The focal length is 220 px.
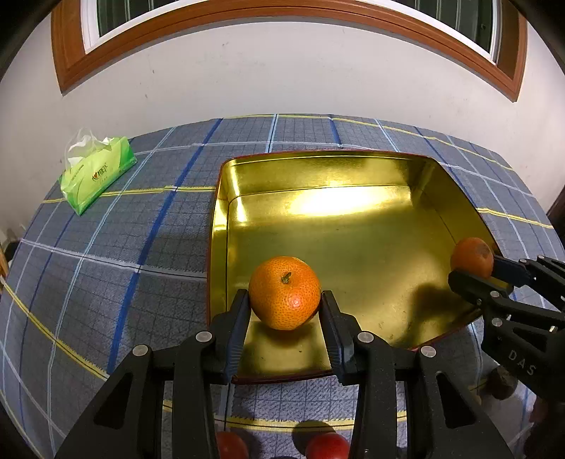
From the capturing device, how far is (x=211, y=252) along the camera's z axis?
0.123m

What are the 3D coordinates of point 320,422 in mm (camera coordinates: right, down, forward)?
(24, 119, 102)

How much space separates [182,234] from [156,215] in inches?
2.03

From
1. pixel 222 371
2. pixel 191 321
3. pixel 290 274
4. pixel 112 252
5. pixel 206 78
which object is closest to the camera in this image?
pixel 222 371

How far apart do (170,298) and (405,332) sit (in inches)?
7.45

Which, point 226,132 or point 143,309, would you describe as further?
point 226,132

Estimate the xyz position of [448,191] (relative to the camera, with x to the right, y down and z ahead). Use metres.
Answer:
(0.183, -0.053, 0.187)

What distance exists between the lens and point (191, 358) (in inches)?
2.40

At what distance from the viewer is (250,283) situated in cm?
11.2

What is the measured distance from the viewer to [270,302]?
0.332 feet

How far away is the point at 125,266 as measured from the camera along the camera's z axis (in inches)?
6.76

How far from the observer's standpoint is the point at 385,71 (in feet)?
1.226

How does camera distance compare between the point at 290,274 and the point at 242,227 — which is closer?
the point at 290,274

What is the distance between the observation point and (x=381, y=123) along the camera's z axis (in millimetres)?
367

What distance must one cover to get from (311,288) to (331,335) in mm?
29

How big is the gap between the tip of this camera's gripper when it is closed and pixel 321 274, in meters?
0.051

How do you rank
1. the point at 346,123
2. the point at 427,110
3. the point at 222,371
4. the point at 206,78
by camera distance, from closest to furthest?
1. the point at 222,371
2. the point at 346,123
3. the point at 206,78
4. the point at 427,110

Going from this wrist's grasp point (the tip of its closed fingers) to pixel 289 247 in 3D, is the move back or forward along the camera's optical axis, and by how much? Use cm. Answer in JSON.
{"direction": "forward", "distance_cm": 5.6}

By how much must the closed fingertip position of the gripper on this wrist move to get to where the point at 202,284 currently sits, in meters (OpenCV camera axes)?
(-0.066, 0.002, 0.034)

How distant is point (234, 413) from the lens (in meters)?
0.106

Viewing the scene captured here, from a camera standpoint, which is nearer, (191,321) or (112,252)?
(191,321)

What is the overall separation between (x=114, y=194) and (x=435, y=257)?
410mm

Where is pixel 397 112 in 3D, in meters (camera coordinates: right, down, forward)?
(0.311, -0.344, 0.461)

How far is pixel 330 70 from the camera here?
1.278 feet

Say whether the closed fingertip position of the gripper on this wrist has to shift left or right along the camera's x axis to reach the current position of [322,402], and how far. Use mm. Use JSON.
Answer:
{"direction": "right", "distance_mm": 25}

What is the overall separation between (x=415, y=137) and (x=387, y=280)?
35.0 centimetres

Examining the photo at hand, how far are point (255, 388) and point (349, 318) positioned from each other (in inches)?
3.35
